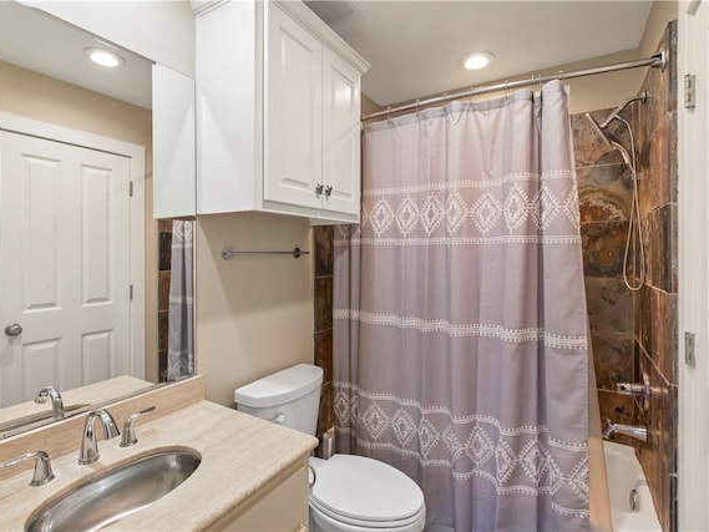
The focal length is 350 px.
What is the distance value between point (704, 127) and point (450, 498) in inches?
70.0

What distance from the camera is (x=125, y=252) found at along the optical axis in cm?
115

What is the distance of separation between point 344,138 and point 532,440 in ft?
5.18

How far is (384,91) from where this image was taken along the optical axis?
235 centimetres

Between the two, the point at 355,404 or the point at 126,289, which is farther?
the point at 355,404

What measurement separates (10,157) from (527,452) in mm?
2046

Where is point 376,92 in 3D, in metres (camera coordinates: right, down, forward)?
(0.15, -1.16, 2.37)

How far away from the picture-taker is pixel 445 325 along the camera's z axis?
1.72 m

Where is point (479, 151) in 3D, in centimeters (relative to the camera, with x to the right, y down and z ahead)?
(58, -53, 165)

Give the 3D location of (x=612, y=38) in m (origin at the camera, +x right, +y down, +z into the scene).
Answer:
(1.30, -1.15, 1.79)

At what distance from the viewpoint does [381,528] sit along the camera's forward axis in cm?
125

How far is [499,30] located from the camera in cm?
171

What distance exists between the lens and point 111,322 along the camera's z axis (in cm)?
112

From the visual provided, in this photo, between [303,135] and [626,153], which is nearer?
[303,135]

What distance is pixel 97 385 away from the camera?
109 cm

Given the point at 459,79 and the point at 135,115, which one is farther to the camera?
the point at 459,79

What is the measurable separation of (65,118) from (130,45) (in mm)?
362

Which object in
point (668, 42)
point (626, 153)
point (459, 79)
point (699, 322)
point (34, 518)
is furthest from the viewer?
point (459, 79)

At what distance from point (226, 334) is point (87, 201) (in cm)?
72

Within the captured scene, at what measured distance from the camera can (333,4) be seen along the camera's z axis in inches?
59.5

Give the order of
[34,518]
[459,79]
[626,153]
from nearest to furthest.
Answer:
1. [34,518]
2. [626,153]
3. [459,79]

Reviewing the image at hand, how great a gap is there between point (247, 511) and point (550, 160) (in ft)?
5.26

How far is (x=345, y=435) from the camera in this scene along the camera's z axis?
2.02 metres
